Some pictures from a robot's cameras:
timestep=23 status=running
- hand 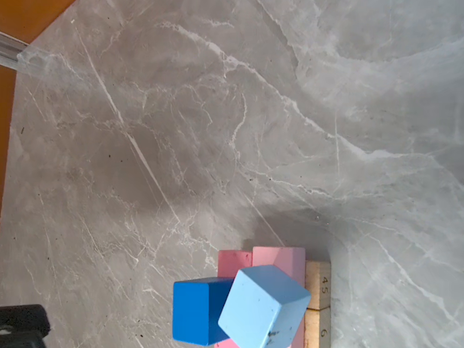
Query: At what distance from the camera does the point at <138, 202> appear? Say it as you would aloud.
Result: Thirty-four centimetres
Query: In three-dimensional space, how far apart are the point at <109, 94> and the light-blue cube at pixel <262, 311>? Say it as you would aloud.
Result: Thirty-five centimetres
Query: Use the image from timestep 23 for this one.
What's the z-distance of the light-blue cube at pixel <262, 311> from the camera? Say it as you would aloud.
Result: Fourteen centimetres
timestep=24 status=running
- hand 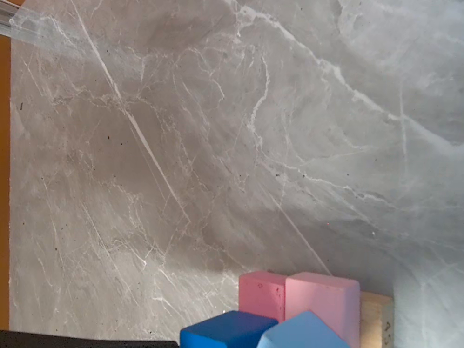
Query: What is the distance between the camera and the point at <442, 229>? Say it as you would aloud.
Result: Eleven centimetres
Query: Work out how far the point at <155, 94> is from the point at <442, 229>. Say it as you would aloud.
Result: Twenty-four centimetres
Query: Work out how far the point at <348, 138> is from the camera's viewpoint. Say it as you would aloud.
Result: Fifteen centimetres
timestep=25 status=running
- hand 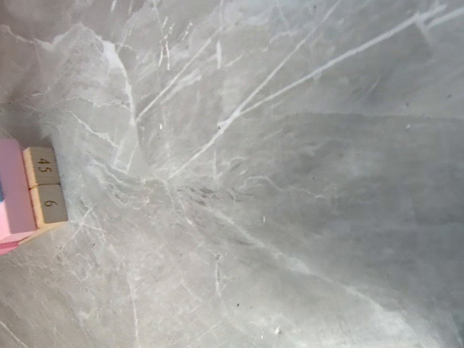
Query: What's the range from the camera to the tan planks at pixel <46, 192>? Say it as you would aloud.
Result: Twenty-four centimetres
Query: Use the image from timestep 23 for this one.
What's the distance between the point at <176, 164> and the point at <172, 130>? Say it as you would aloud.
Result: Three centimetres
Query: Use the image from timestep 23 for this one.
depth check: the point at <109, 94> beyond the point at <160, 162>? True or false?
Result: True
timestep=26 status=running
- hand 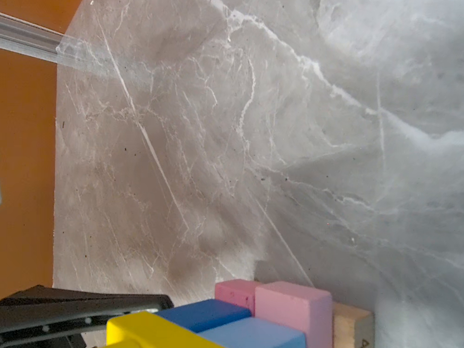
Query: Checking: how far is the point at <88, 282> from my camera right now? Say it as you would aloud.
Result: Forty-four centimetres
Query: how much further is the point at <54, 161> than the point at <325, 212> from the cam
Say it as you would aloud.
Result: Fifty-five centimetres
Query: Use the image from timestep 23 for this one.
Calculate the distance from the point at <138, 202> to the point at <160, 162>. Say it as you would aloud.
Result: Five centimetres
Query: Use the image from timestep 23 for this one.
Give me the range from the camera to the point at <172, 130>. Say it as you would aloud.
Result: Thirty-two centimetres
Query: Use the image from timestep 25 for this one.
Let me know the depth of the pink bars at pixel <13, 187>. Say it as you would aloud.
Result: Twenty-three centimetres
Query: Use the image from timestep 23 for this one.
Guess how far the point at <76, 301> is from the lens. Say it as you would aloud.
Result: Forty centimetres
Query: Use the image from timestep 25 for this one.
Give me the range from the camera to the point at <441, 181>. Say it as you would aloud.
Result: Nine centimetres
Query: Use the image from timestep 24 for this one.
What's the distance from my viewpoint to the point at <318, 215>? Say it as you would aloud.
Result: Sixteen centimetres
